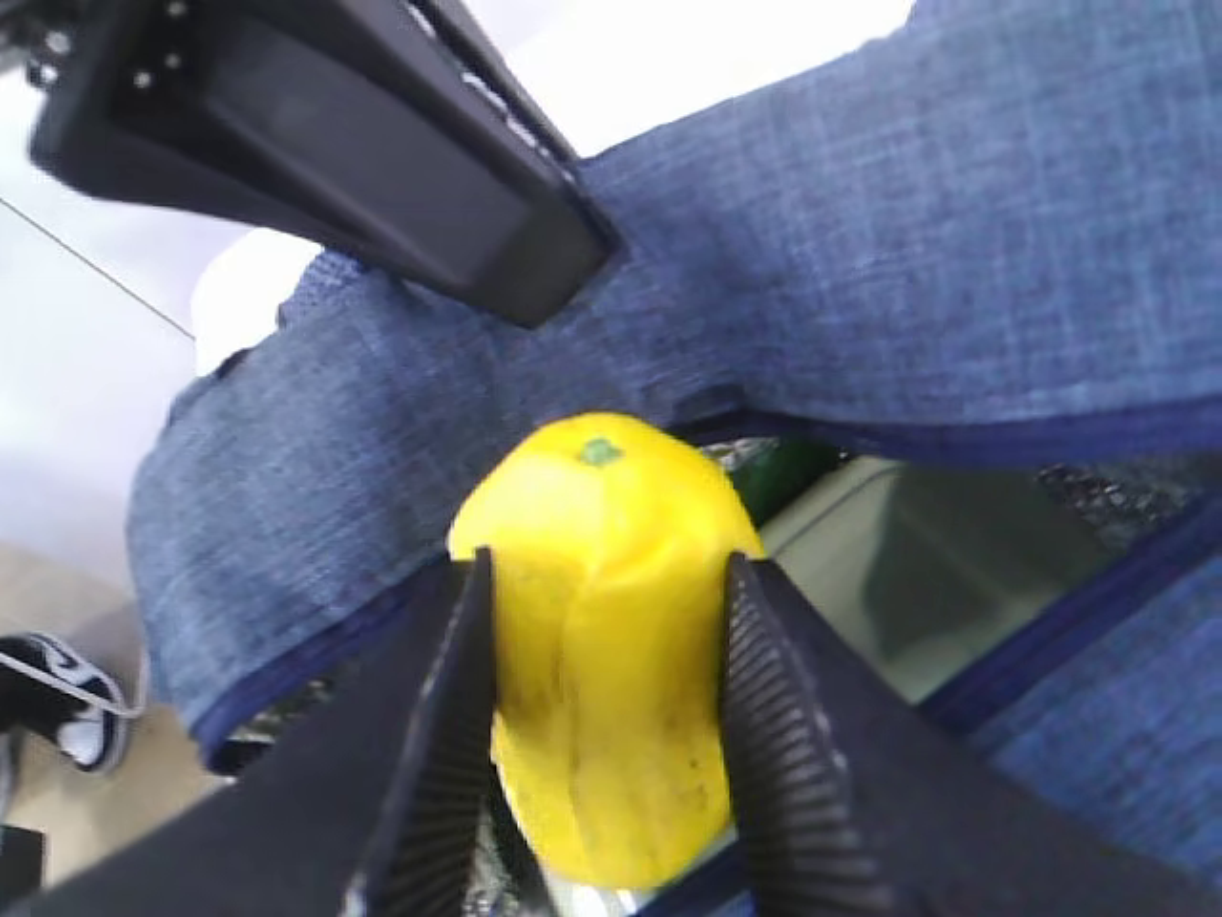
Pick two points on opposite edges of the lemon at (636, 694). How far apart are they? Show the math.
Real span ≈ 6.2 cm
Edge pixels: (579, 415), (674, 873)
Apparent span = √((674 - 579)² + (873 - 415)²) = 468 px
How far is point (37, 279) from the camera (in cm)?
83.8
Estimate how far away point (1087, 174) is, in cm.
11.0
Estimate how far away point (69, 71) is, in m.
0.110
